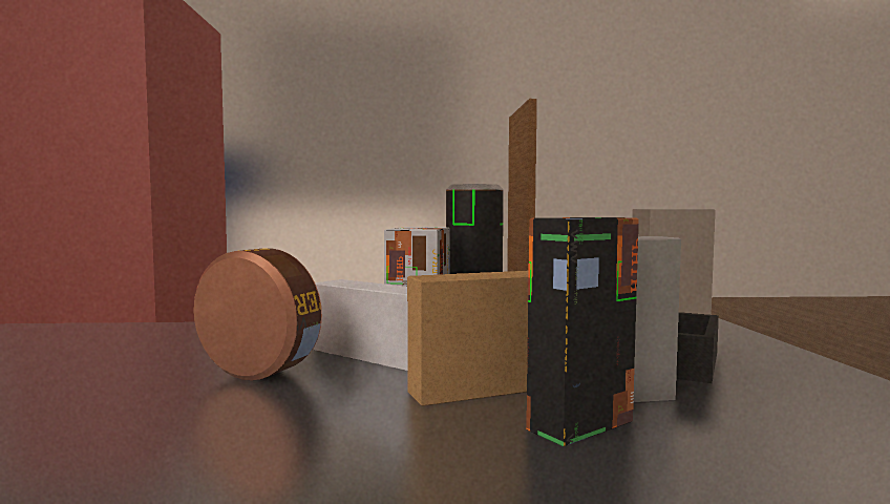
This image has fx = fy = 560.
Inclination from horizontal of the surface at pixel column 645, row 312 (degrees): 90 deg
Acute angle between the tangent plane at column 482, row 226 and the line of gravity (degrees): 0 deg
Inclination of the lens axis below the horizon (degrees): 5 deg
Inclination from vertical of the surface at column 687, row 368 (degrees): 0 deg
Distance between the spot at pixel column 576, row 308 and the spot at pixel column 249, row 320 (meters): 0.21 m
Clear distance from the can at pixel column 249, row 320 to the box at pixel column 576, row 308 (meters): 0.15 m
